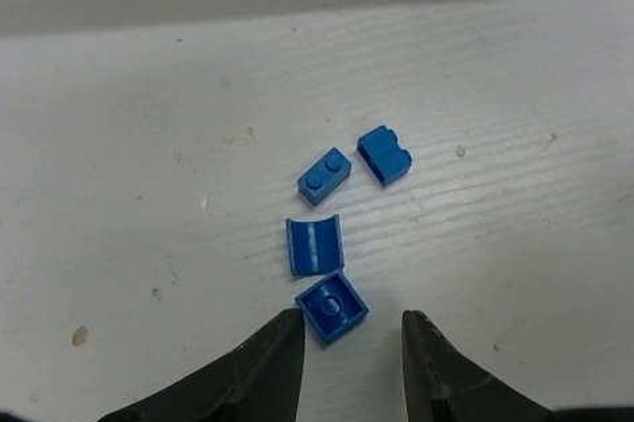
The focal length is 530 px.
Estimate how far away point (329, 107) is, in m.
0.17
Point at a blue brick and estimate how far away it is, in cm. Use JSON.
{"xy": [391, 161], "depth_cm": 16.4}
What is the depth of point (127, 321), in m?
0.15
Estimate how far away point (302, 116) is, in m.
0.17
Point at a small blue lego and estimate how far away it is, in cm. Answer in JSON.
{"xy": [333, 309], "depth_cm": 15.6}
